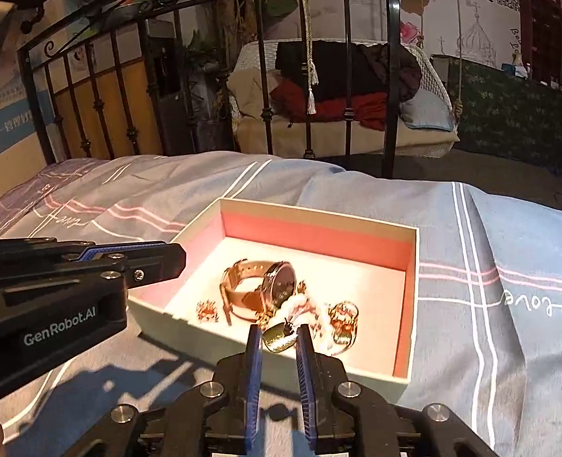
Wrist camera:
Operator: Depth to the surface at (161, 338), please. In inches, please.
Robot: The camera is 7.8 in from the surface at (161, 338).
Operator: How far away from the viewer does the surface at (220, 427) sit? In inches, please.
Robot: Around 2.3 in.
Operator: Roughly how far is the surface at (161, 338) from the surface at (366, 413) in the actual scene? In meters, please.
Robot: Just about 0.182 m.
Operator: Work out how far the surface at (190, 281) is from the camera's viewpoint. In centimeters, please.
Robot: 26.6 cm.
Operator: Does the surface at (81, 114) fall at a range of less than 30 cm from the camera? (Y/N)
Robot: N
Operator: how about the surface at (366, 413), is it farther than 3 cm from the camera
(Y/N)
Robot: Y
